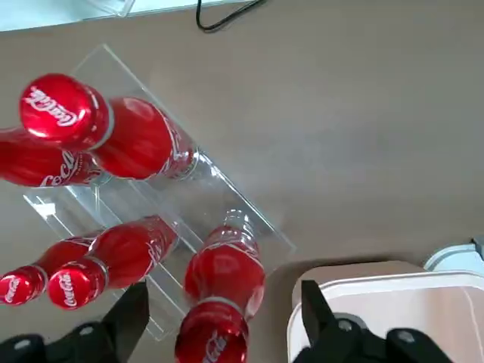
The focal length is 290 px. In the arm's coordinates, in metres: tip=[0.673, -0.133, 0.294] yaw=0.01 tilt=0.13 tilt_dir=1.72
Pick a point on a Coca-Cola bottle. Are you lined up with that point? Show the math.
Coca-Cola bottle: at (219, 302)
Spot straight below the gripper: (226, 285)
Gap right in the image ~ 0.000 m
Gap up in the image ~ 0.005 m, ignoring height (the point only appears below the landing spot because of the viewpoint)
Image right, in the arm's axes = (cos(yaw), sin(yaw)) = (cos(0.01), sin(0.01)) = (1.000, 0.010)
Image up, in the arm's axes = (-sin(yaw), cos(yaw)) = (-0.010, 1.000)
Move = gap right * image right + gap up * image up = 0.000 * (1.000, 0.010) + 0.005 * (-0.010, 1.000) = (0.000, 0.005) m
Target = tip + move = (0.673, -0.133) + (0.000, 0.005) = (0.673, -0.128) m
Distance to move = sqrt(0.000**2 + 0.005**2) = 0.005 m
Lined up (within 0.02 m)? 0.005 < 0.02, so yes
